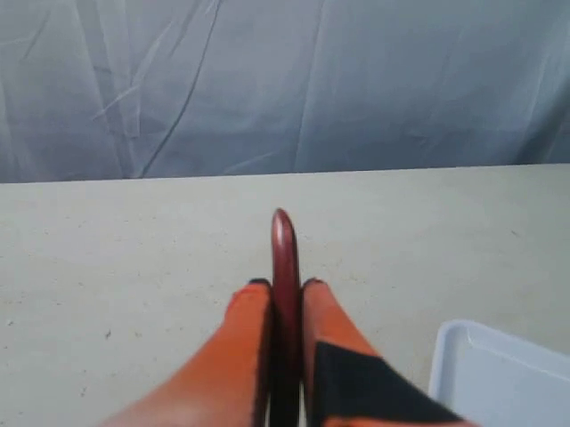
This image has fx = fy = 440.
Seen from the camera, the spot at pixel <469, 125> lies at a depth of 80.4cm.
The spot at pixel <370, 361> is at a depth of 7.7cm.
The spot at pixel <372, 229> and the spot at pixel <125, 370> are 29.9cm apart.
